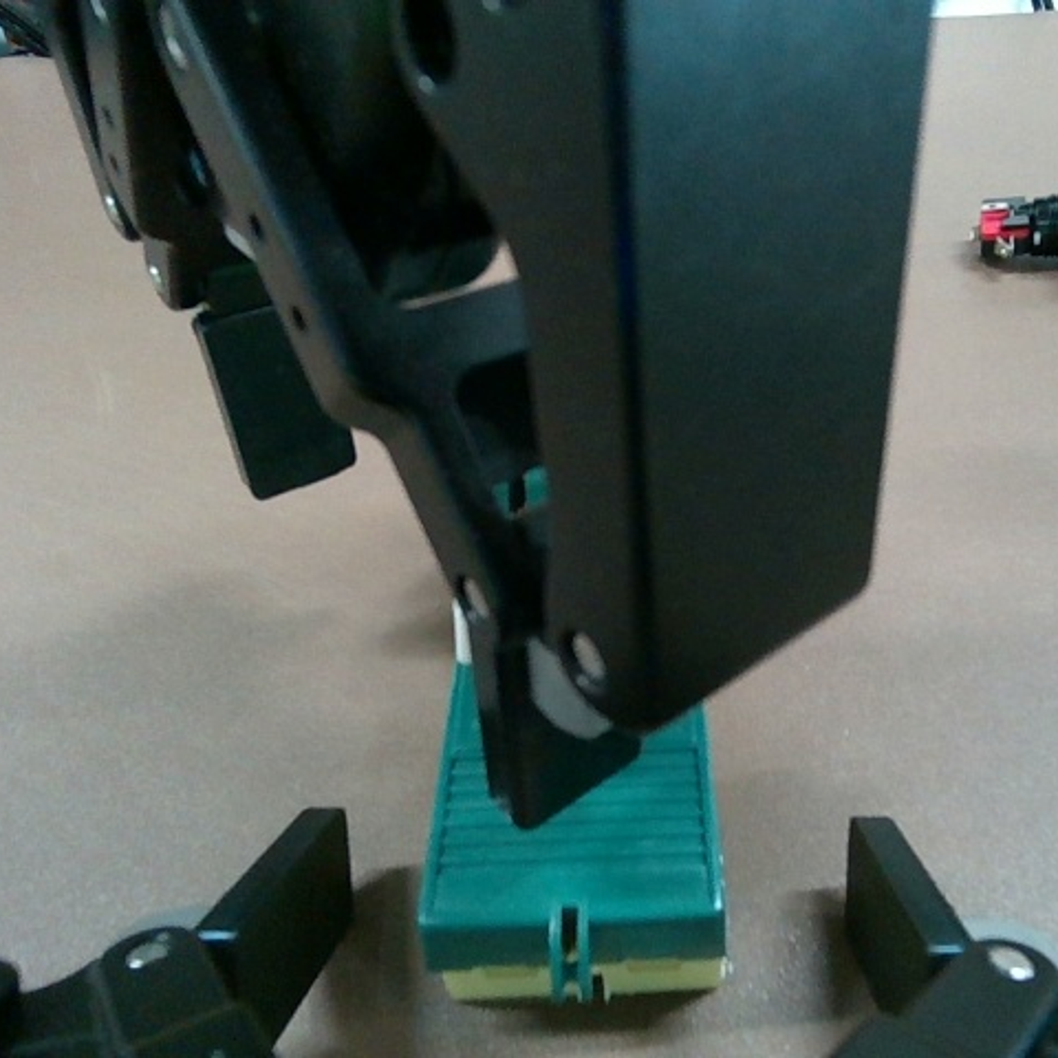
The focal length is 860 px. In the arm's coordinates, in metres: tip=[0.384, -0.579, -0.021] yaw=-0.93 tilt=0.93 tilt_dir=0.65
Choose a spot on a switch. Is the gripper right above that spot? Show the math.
Switch: pixel (576, 847)
Going straight down, the gripper lands at: (599, 861)
Gap right in the image ≈ 0.000 m
Gap up in the image ≈ -0.019 m
Image right, in the arm's axes = (cos(yaw), sin(yaw)) = (cos(-0.93), sin(-0.93)) = (0.598, -0.802)
Image up, in the arm's axes = (-sin(yaw), cos(yaw)) = (0.802, 0.598)
Move = gap right × image right + gap up × image up = 0.000 × (0.598, -0.802) + (-0.019) × (0.802, 0.598) = (-0.015, -0.011) m
Target = tip + move = (0.384, -0.579) + (-0.015, -0.011) = (0.369, -0.590) m
Distance to move = √((-0.015)² + (-0.011)²) = 0.019 m
Lined up (within 0.02 m)? 0.019 < 0.02, so yes
